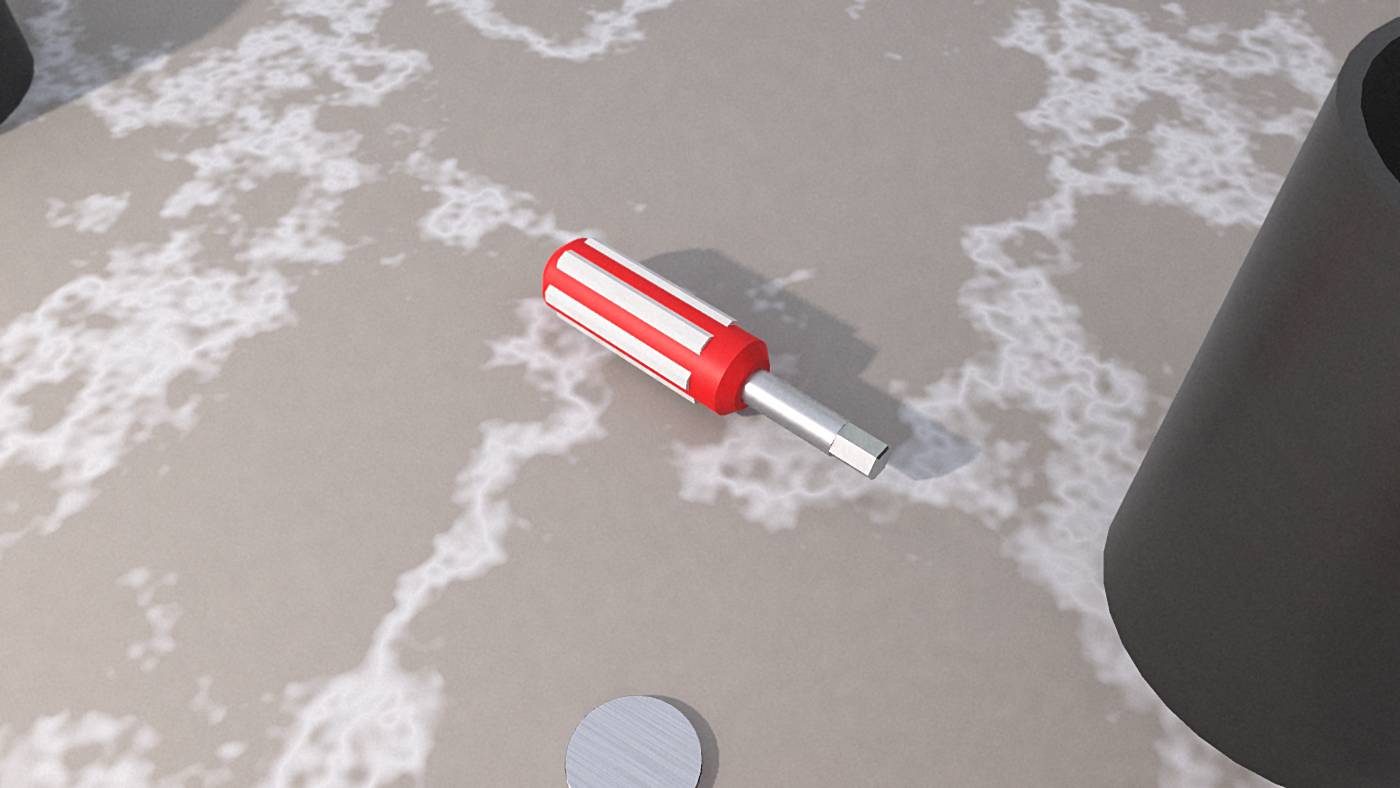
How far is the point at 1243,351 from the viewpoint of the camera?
0.528ft

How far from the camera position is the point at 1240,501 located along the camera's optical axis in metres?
0.165

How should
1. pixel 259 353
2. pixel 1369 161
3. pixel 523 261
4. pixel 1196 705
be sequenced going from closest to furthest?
pixel 1369 161 → pixel 1196 705 → pixel 259 353 → pixel 523 261

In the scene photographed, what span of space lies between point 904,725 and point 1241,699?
0.055 m

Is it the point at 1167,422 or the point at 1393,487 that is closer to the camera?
the point at 1393,487

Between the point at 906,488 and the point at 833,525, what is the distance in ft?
0.061

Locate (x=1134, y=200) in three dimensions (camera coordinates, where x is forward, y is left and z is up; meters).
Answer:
(0.293, -0.115, 0.051)

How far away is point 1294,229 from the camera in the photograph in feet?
0.485

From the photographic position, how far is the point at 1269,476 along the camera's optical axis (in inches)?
6.21

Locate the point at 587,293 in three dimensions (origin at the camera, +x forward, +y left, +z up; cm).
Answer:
(24.5, 2.5, 2.2)

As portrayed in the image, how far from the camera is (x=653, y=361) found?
9.33 inches

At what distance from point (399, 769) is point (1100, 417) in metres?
0.161

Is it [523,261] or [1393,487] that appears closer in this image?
[1393,487]

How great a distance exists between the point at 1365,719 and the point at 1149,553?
1.58 inches

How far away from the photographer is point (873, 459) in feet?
0.717

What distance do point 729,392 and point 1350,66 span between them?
0.124 metres

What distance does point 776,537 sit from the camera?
0.728 ft

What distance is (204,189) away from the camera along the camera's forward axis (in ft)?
0.961

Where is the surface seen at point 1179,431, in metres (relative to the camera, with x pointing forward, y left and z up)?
(0.183, -0.079, -0.006)

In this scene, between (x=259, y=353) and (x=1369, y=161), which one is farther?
(x=259, y=353)

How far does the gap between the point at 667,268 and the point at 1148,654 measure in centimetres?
14.0

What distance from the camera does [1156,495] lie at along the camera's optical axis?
0.626ft

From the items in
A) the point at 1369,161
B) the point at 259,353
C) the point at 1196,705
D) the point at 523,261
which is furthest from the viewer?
the point at 523,261
